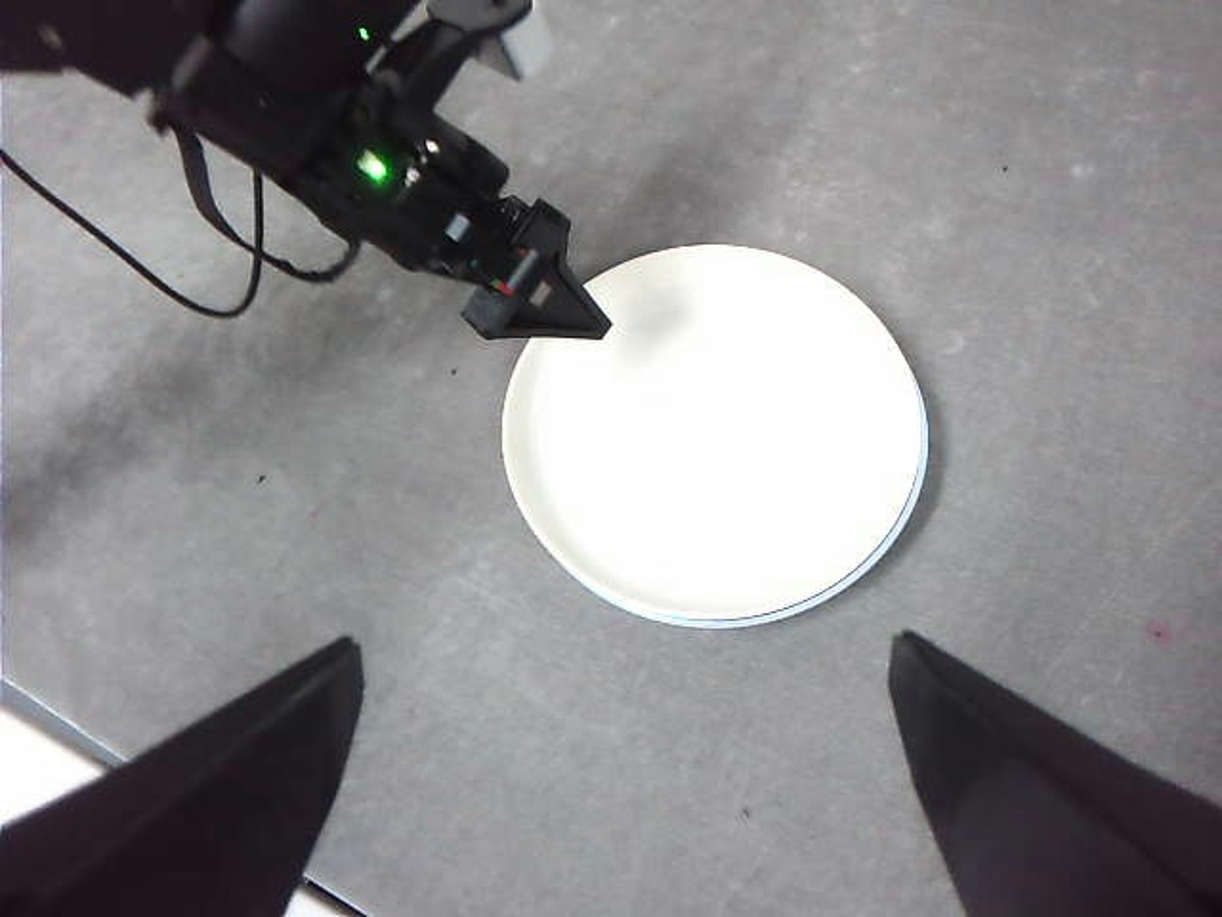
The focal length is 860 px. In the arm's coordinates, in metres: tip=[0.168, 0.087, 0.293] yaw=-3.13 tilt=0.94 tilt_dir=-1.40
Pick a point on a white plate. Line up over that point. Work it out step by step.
White plate: pixel (716, 430)
Where the gripper would land: (765, 874)
Gap right in the image ≈ -0.007 m
Gap up in the image ≈ 0.206 m
Image right, in the arm's axes = (cos(yaw), sin(yaw)) = (cos(-3.13), sin(-3.13)) = (-1.000, -0.012)
Image up, in the arm's axes = (-sin(yaw), cos(yaw)) = (0.012, -1.000)
Move = gap right × image right + gap up × image up = -0.007 × (-1.000, -0.012) + 0.206 × (0.012, -1.000) = (0.009, -0.206) m
Goal = tip + move = (0.168, 0.087) + (0.009, -0.206) = (0.177, -0.119) m
Distance to move = √(0.009² + (-0.206)²) = 0.206 m
Lined up already (within 0.02 m)? 0.206 ≥ 0.02, so no
